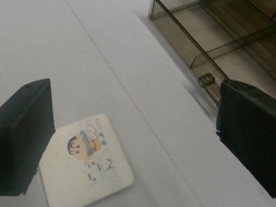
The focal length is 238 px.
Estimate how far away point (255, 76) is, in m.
0.220
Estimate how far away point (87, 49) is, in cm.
22.8
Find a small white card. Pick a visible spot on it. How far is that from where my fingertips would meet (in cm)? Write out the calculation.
Where the fingertips would meet: pixel (132, 94), depth ≈ 11.2 cm
Small white card: pixel (86, 160), depth ≈ 16.3 cm
Ahead = object depth - fingertip depth = 16.3 - 11.2 = 5.1 cm
Right of the fingertips ≈ -2.8 cm
Down from the fingertips ≈ 4.9 cm
Straight-line distance = √(ahead² + right² + down²) = √(5.1² + (-2.8)² + 4.9²) = 7.6 cm
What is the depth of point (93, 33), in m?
0.241
